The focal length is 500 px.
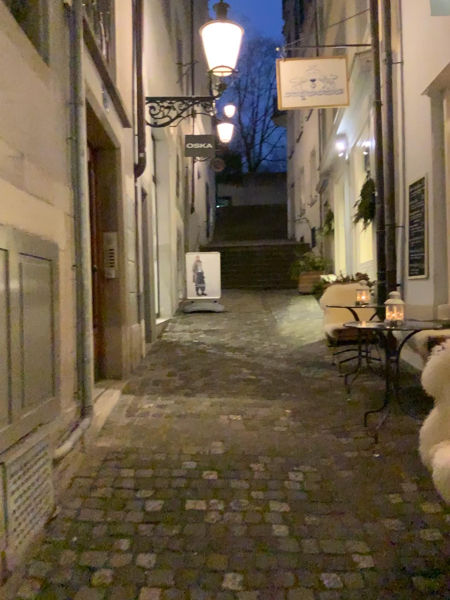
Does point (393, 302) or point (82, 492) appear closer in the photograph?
point (82, 492)

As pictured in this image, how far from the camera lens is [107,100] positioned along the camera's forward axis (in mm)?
3855

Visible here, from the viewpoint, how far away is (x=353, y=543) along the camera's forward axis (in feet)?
6.94

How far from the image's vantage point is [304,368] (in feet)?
16.3

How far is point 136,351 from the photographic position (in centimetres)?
495

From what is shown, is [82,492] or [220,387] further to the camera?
[220,387]

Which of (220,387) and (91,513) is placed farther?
(220,387)

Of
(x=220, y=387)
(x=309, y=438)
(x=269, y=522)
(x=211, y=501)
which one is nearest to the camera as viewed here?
(x=269, y=522)

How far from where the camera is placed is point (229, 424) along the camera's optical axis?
3.45 metres

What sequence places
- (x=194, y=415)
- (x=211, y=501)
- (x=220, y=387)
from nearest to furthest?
(x=211, y=501) < (x=194, y=415) < (x=220, y=387)

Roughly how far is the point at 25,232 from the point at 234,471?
1657 mm

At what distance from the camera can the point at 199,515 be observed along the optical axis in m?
2.29

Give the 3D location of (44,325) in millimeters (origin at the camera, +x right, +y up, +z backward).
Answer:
(-829, -149, -2301)

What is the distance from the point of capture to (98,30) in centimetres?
390

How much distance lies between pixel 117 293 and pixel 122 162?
46.7 inches

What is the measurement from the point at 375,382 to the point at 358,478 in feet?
5.77

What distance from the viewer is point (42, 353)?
226 cm

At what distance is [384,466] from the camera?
2826 millimetres

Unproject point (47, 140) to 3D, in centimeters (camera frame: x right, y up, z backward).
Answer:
(-85, 73, -239)

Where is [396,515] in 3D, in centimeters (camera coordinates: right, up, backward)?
(80, -104, -233)

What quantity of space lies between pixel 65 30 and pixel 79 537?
8.53 ft

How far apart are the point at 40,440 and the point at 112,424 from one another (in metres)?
1.28

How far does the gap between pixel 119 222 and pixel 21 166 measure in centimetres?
246
